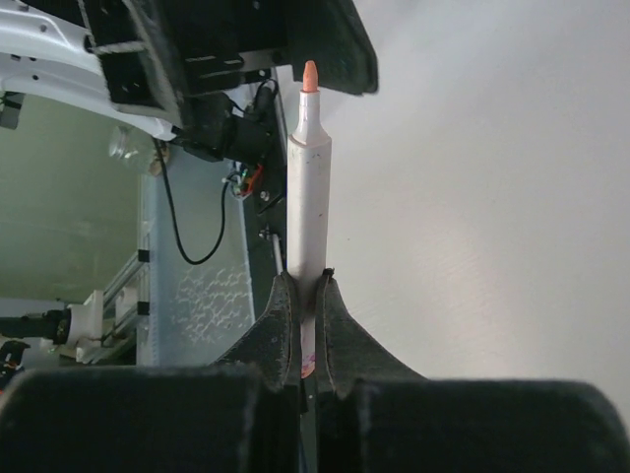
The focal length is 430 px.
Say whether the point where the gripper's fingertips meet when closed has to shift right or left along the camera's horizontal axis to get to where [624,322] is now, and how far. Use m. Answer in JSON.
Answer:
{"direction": "right", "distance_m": 0.199}

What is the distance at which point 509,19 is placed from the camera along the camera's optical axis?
366 millimetres

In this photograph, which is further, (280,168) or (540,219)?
(280,168)

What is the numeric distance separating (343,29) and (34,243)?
2.04 meters

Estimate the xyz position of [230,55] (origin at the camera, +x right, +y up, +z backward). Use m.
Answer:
(-0.038, 0.083, -0.193)

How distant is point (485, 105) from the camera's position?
37.0 centimetres

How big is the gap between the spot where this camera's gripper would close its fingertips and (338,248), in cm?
33.6

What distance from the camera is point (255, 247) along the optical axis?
0.61 metres

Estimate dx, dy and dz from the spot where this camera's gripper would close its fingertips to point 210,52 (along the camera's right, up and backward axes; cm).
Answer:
(-4.5, 10.0, -4.1)

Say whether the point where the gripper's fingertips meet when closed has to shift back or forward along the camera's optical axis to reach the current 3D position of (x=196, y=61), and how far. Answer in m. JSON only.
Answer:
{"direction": "forward", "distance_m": 0.040}

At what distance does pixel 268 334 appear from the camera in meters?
0.09

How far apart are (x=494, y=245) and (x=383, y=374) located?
0.30 metres

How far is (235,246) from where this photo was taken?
654 mm

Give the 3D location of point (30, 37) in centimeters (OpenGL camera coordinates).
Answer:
(-23.5, 16.4, -34.6)

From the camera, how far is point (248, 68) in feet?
0.67

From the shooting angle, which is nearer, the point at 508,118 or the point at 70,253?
the point at 508,118

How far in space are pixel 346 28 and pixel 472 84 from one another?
280 millimetres

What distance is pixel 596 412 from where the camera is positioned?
0.108 feet

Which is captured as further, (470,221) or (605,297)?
(470,221)

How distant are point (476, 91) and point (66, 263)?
2027 millimetres

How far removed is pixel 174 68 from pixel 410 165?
1.060ft

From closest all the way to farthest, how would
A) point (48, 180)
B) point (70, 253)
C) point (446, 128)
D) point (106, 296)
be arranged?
1. point (446, 128)
2. point (106, 296)
3. point (48, 180)
4. point (70, 253)

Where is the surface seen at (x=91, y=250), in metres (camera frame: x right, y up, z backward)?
(-1.024, -0.065, -1.931)

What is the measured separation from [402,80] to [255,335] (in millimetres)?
419

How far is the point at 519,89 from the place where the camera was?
1.144 ft

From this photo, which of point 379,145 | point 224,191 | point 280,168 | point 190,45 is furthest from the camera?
point 224,191

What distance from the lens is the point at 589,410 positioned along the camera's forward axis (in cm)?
3.3
